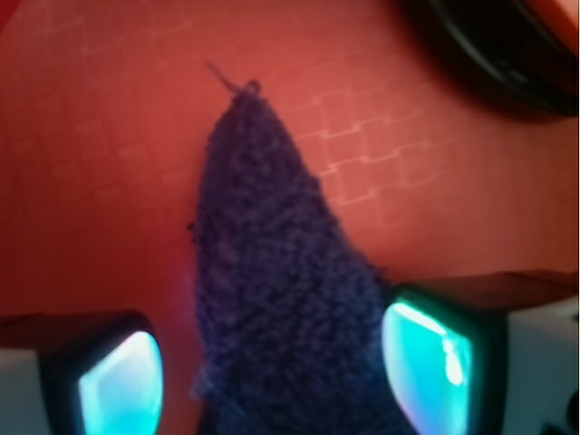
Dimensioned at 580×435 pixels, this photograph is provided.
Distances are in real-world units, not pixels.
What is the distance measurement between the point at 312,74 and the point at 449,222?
0.051 m

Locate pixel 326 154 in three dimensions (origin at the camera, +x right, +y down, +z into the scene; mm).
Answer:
(12, -16, 71)

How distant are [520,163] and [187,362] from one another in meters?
0.102

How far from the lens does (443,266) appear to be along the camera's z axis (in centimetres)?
7.7

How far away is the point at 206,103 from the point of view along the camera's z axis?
0.068m

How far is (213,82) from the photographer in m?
0.068

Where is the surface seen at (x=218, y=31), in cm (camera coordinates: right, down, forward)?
(-1.3, -4.4, 6.7)

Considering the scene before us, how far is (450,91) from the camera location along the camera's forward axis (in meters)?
0.074

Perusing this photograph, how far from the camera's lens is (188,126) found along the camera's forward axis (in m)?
0.068

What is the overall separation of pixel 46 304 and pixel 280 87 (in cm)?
7.6

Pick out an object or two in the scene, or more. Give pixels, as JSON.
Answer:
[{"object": "rag", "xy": [273, 273]}]

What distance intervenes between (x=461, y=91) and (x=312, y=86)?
4.0 cm

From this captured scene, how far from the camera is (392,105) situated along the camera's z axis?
0.237ft

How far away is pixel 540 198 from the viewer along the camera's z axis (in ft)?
0.256

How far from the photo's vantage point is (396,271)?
2.96 inches
